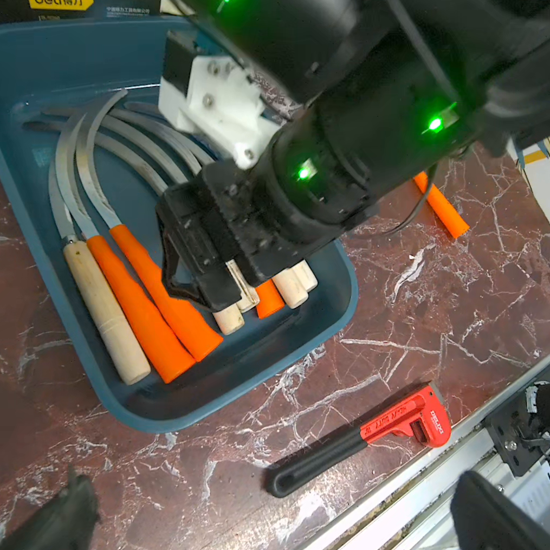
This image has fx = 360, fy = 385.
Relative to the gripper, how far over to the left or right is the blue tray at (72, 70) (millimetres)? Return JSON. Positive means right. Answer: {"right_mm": -202}
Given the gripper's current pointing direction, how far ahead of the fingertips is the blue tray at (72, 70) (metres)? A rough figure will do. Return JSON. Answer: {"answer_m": 0.35}
